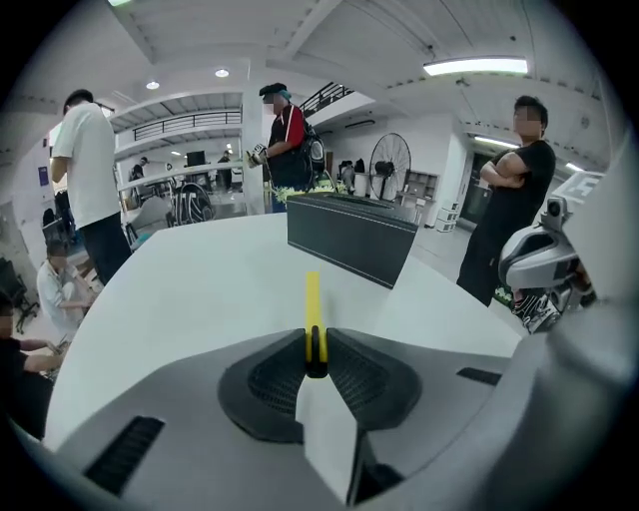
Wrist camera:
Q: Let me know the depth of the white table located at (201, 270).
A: Roughly 0.20 m from the viewpoint.
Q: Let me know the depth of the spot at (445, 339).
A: Roughly 0.12 m from the viewpoint.
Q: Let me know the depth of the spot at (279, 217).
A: Roughly 0.47 m from the viewpoint.
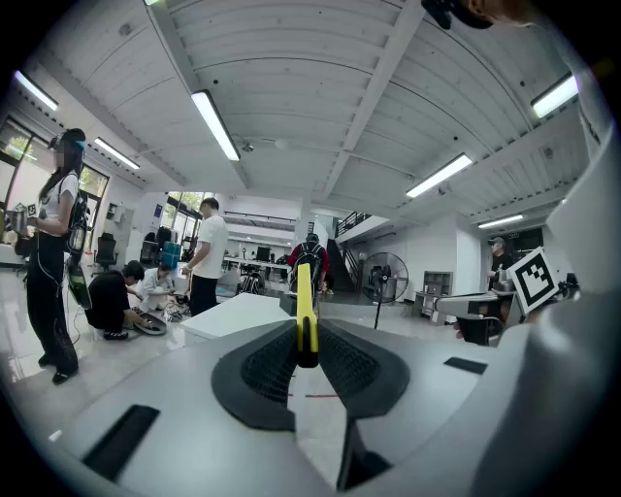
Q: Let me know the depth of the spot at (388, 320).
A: Roughly 3.02 m from the viewpoint.
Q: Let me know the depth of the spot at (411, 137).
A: Roughly 1.38 m from the viewpoint.
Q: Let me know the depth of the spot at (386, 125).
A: Roughly 1.34 m from the viewpoint.
